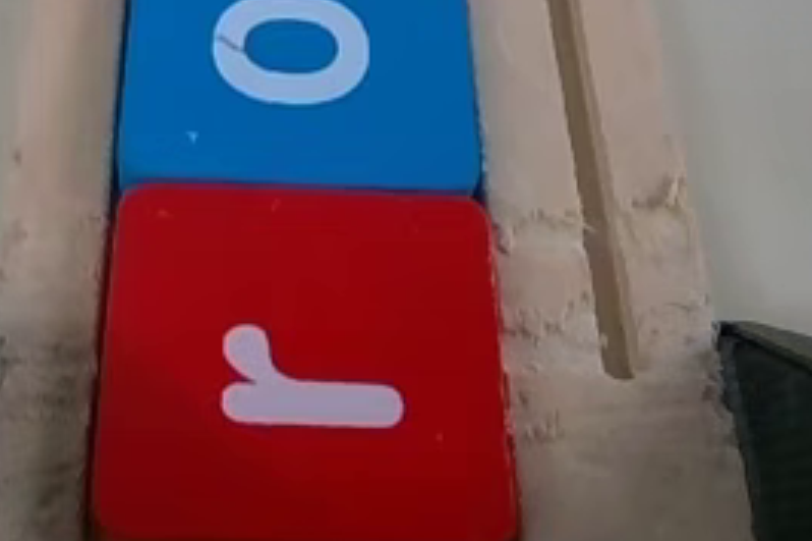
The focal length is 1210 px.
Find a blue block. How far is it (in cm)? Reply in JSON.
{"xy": [294, 53], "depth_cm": 10.5}
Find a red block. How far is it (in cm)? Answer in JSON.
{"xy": [303, 420], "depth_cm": 8.9}
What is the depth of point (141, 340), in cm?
9.2
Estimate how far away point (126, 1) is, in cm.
11.6
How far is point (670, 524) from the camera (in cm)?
9.4
